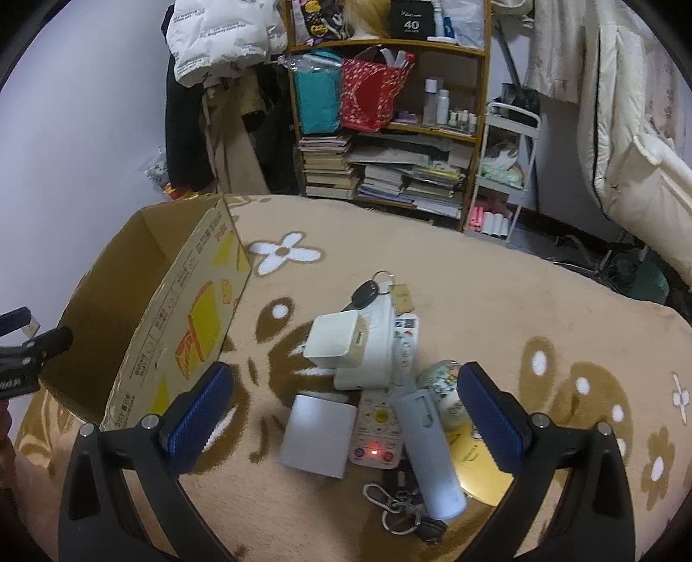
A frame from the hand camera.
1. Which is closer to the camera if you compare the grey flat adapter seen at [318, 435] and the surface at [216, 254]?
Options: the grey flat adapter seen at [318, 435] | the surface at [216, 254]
the grey flat adapter seen at [318, 435]
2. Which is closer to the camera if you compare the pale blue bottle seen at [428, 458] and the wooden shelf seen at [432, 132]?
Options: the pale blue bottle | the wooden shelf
the pale blue bottle
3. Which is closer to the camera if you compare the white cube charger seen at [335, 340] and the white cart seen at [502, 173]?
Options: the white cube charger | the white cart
the white cube charger
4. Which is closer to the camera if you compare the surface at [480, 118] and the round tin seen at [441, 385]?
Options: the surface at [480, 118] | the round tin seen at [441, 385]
the round tin seen at [441, 385]
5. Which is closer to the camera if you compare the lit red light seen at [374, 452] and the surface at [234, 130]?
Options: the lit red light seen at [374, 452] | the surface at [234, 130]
the lit red light seen at [374, 452]
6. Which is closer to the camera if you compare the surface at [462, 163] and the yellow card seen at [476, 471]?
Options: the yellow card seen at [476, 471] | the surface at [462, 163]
the yellow card seen at [476, 471]
